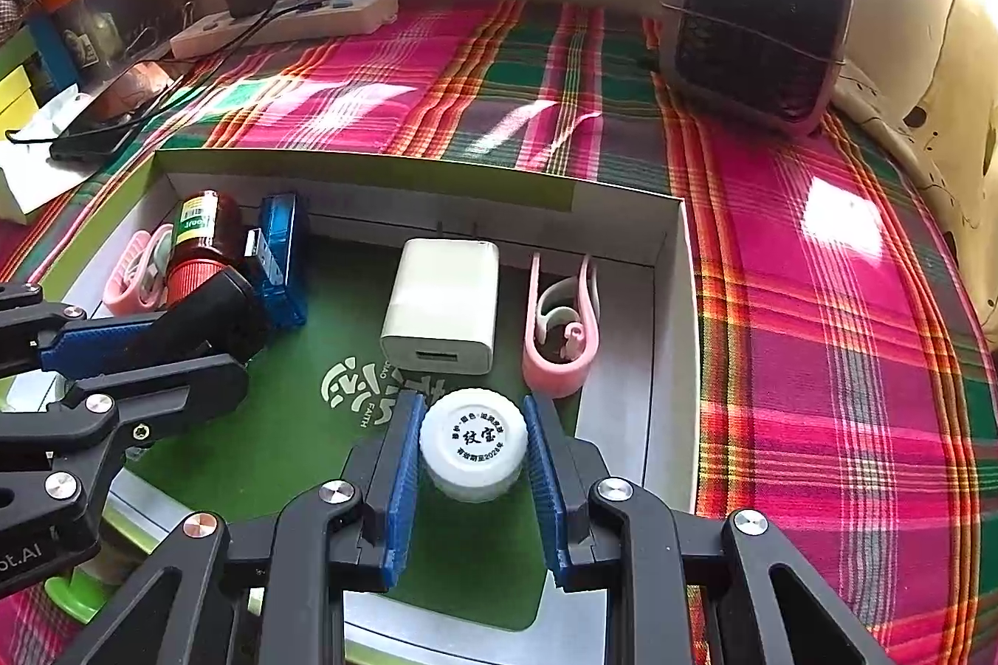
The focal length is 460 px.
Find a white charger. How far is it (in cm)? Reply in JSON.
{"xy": [441, 305], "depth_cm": 13.2}
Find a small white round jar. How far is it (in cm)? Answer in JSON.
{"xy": [472, 446], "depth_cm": 10.5}
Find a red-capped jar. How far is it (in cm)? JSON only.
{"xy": [201, 239], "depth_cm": 14.2}
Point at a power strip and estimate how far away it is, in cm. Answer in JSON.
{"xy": [288, 22], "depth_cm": 33.7}
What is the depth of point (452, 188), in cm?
15.8
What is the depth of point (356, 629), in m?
0.092
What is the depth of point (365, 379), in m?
0.141
